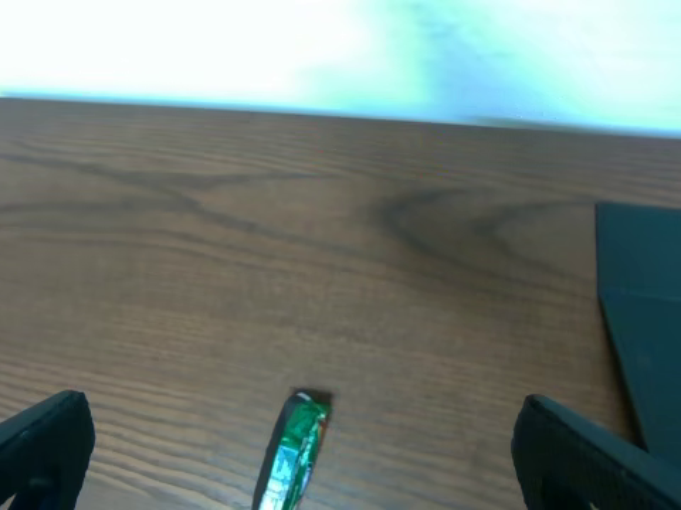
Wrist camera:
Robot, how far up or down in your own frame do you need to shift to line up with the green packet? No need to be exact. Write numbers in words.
one hundred eighty-five millimetres down
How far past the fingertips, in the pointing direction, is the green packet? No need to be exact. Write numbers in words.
one hundred sixty-one millimetres
